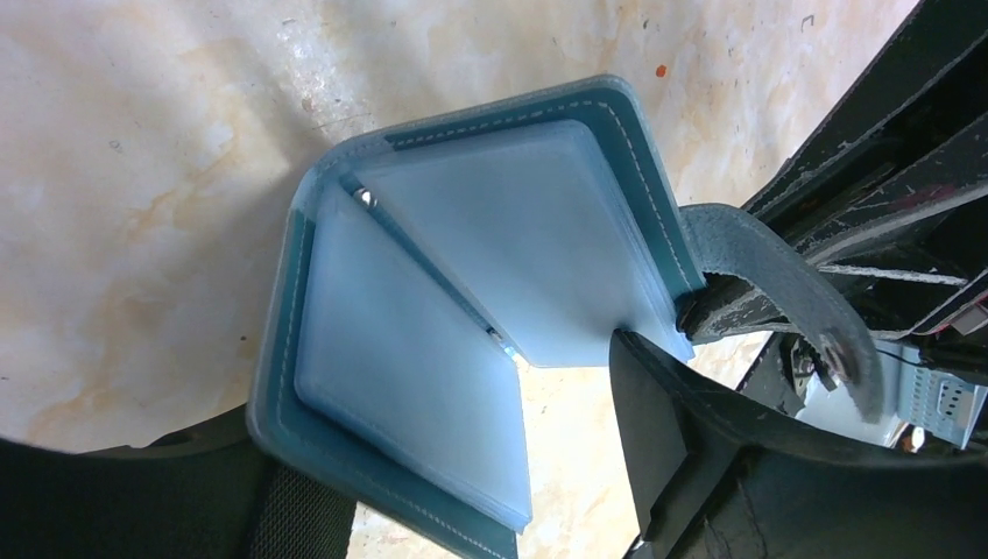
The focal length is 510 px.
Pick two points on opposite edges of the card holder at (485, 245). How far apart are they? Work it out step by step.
True size: about 8.3 cm
Edge pixels: (314, 477), (635, 103)
Size in the image = sqrt((635 - 314)^2 + (477 - 103)^2) = 493 px
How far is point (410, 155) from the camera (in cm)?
11.0
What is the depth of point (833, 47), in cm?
33.3
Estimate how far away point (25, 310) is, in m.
0.101
